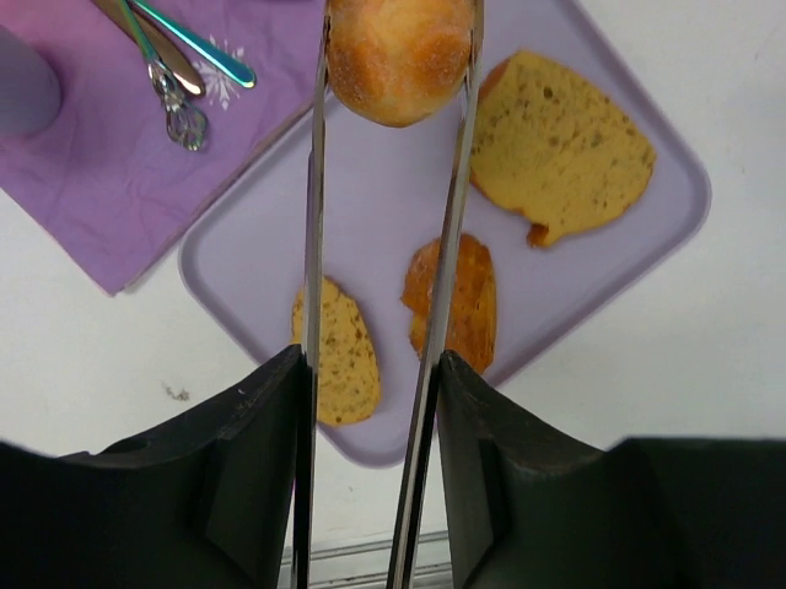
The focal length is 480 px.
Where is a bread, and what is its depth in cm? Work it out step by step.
Position in the image: (560, 158)
Edges: (484, 81), (615, 218)
Span in pixels = sqrt((615 - 484)**2 + (218 - 81)**2) = 190 px
Actual span ~ 11.5 cm
Depth = focal length * actual span / span in pixels = 480 * 11.5 / 190 = 29.1 cm
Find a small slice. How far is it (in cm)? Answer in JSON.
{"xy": [350, 385], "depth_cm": 31.8}
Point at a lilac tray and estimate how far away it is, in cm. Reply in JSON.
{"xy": [386, 174], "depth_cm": 31.5}
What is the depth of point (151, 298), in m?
0.342
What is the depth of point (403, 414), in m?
0.349
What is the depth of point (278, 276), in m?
0.332
